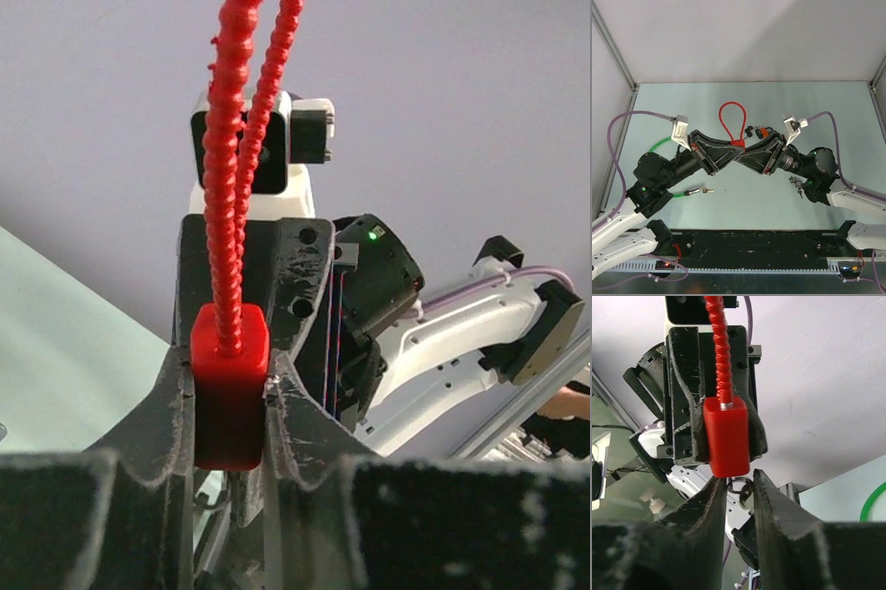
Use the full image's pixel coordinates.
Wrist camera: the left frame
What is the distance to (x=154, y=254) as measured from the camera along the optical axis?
32.85 inches

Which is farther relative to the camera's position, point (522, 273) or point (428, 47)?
point (428, 47)

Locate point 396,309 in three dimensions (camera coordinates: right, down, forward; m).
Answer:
(0.057, 0.008, 0.312)

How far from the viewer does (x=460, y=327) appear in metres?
0.41

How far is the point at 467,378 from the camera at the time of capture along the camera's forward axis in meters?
0.51

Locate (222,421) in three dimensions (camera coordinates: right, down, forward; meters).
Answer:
(-0.013, 0.022, 0.092)

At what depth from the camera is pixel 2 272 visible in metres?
0.71

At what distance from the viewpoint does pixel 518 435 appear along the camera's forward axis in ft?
4.38

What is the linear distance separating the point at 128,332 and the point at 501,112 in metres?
0.60

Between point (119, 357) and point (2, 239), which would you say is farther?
point (2, 239)

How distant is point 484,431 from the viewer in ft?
2.75

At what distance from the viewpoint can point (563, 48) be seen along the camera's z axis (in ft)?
2.18

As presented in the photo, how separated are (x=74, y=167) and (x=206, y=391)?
0.80m

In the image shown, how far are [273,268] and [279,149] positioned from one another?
0.06m

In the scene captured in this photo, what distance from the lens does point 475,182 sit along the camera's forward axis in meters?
0.73

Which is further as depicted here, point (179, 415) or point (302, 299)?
point (302, 299)
